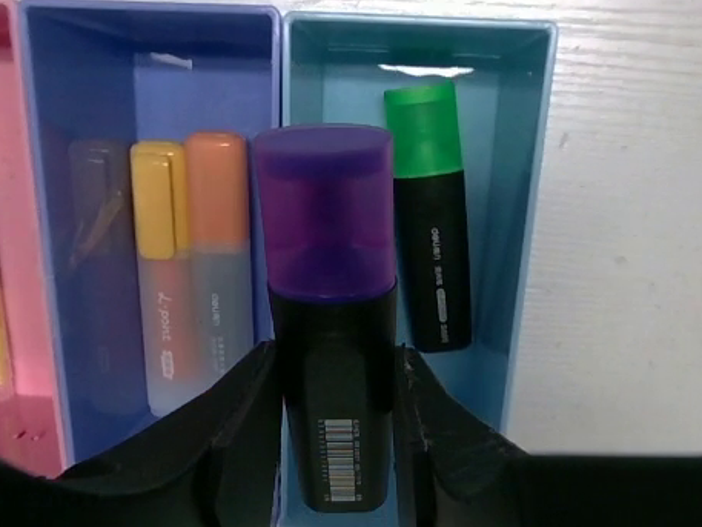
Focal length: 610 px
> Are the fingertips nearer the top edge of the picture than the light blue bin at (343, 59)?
Nope.
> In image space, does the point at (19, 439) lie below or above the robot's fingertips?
Below.
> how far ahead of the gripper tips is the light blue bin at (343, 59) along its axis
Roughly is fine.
About 0.13 m.
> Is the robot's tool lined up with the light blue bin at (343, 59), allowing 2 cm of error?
yep
